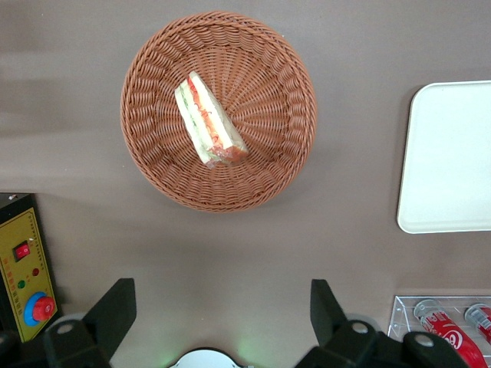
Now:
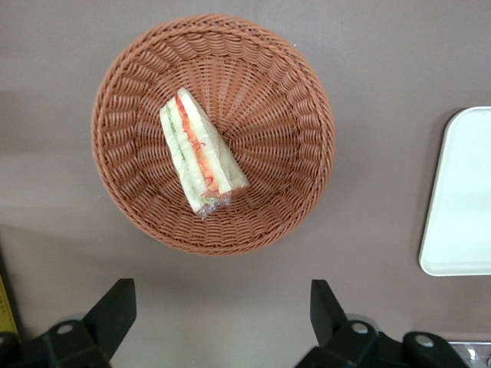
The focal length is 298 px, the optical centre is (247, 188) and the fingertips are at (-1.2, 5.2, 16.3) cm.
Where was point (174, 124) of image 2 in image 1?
[186, 99]
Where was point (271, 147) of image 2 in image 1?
[266, 120]
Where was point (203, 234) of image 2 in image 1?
[210, 195]
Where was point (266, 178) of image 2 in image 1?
[262, 147]
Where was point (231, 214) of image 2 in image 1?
[233, 179]
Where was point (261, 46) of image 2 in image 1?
[255, 35]
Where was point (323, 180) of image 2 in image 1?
[308, 145]
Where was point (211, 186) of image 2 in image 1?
[217, 143]
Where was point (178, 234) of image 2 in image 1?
[189, 194]
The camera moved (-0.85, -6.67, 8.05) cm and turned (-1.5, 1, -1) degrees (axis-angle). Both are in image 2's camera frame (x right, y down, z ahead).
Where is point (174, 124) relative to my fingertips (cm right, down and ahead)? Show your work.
Same point in image 1: (186, 99)
Lens distortion: small
Corrected for the turn = (186, 99) rotated by (1.5, -1, 1) degrees = (182, 89)
Parallax in y = 89 - 124 = -35 px
Pixels from centre = 89 - 188 = -99 px
Depth = (focal length * move down - pixels from centre * move ahead) / parallax = (298 * (-6.67) - (-99) * 8.05) / (-35) = (-1987.66 - (-796.95)) / (-35) = -1190.71 / (-35) = 34.0 cm
Right of the camera = (x - centre x) * depth / focal length = (174 - 247) * 34.0 / 298 = -8.3 cm
Down from the camera = (y - centre y) * depth / focal length = (124 - 188) * 34.0 / 298 = -7.3 cm
From the fingertips = (right, down, depth) - fingertips = (-8.3, -7.3, 34.0) - (-1.2, 5.2, 16.3) = (-7.1, -12.5, 17.7) cm
Between the fingers? no
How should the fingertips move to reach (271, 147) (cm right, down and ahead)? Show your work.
Same point in image 1: (266, 120)
Lens distortion: small
Corrected for the turn = (266, 120) rotated by (1.5, -1, 1) degrees = (262, 112)
Parallax in y = 112 - 147 = -35 px
Pixels from centre = 112 - 188 = -76 px
Depth = (focal length * move down - pixels from centre * move ahead) / parallax = (298 * (-6.67) - (-76) * 8.05) / (-35) = (-1987.66 - (-611.8)) / (-35) = -1375.86 / (-35) = 39.3 cm
Right of the camera = (x - centre x) * depth / focal length = (271 - 247) * 39.3 / 298 = 3.2 cm
Down from the camera = (y - centre y) * depth / focal length = (147 - 188) * 39.3 / 298 = -5.4 cm
From the fingertips = (right, down, depth) - fingertips = (3.2, -5.4, 39.3) - (-1.2, 5.2, 16.3) = (4.4, -10.6, 23.0) cm
Between the fingers? no
